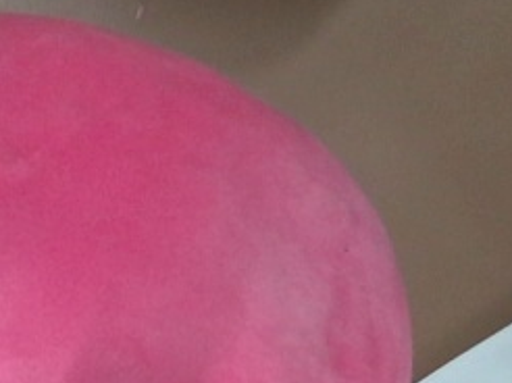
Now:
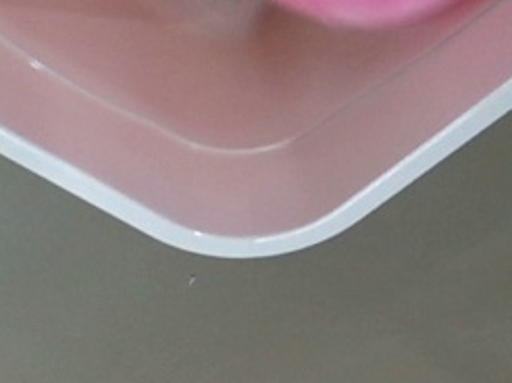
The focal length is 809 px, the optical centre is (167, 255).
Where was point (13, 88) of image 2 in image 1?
out of view
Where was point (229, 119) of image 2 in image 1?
out of view
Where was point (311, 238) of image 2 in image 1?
out of view
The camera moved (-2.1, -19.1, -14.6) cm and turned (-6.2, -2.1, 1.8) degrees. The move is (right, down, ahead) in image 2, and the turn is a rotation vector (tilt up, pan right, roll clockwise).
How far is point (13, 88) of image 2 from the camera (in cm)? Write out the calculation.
Same point in image 1: out of view, so can't triangulate
Depth by eye ≈ 29.5 cm
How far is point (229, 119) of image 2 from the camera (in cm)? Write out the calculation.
Same point in image 1: out of view, so can't triangulate
Depth by eye ≈ 34.9 cm
